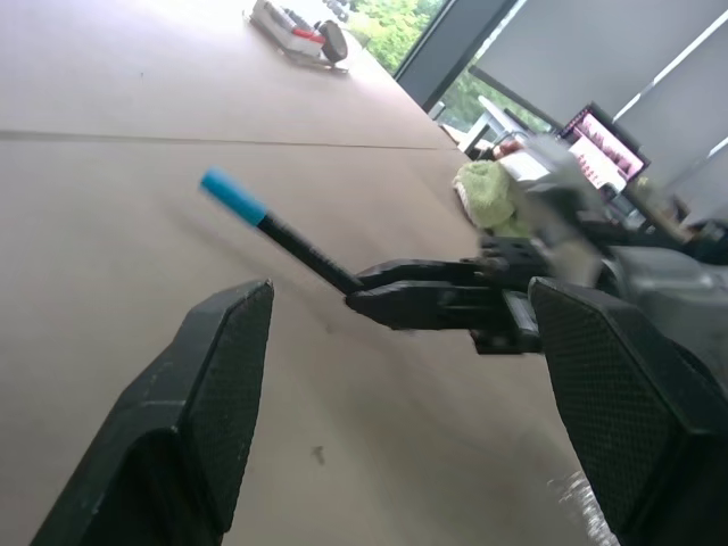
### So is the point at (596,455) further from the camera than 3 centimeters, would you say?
Yes.

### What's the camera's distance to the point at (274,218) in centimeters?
24.2

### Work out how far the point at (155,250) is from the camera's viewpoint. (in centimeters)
21.2

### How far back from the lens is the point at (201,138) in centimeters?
30.6

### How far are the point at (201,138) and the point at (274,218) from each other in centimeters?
11.0

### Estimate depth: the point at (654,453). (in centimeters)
6.1

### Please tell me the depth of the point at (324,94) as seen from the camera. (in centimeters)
52.6

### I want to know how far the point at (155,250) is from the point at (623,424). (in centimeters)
20.3

